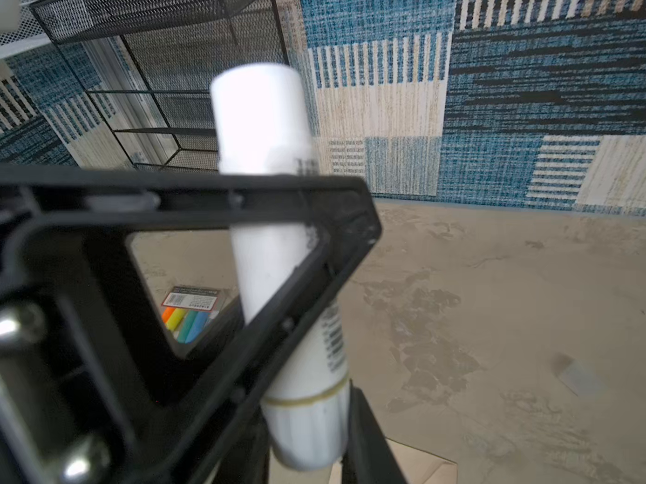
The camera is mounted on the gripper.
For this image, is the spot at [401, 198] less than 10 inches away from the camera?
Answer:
nope
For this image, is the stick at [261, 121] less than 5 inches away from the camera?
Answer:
yep
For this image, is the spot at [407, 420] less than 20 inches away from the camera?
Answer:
yep
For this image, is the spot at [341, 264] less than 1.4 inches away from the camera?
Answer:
nope
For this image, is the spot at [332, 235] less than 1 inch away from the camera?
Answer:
nope
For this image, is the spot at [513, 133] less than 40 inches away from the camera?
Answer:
yep
